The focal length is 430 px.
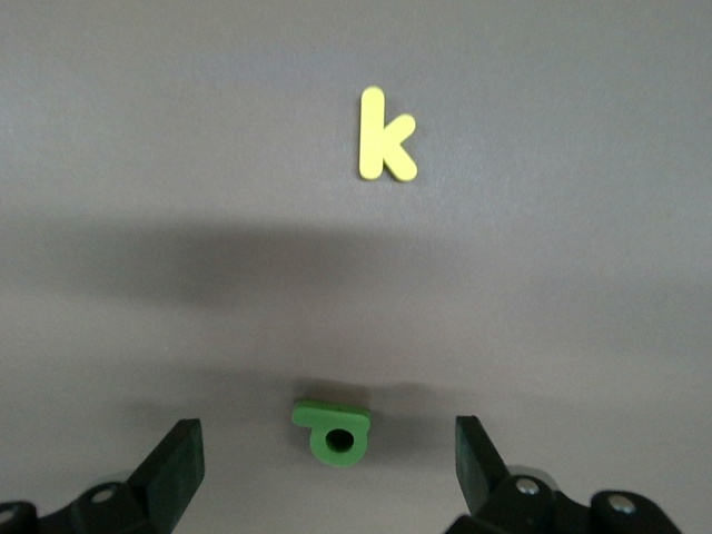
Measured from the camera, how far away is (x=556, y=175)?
0.172 metres

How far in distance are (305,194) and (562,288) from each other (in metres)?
0.112

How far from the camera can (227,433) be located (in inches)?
7.12

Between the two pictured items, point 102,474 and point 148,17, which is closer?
point 148,17

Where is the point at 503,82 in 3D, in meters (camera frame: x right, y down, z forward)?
(0.056, -0.072, 0.167)

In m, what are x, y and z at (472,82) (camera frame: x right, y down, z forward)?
(0.044, -0.072, 0.166)

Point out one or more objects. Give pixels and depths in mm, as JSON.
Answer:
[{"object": "green letter", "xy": [333, 432], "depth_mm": 182}]

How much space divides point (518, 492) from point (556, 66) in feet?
0.500

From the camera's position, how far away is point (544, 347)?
0.181 meters

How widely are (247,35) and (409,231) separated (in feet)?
0.318

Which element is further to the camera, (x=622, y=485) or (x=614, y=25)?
(x=622, y=485)

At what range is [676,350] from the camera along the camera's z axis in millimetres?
183

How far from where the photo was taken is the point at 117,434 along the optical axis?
179mm

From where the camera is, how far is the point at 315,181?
0.169m

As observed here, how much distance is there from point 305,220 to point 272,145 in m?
0.032

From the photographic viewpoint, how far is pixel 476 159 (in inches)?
6.69

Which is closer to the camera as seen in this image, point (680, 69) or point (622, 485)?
point (680, 69)

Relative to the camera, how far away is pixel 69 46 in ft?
0.523
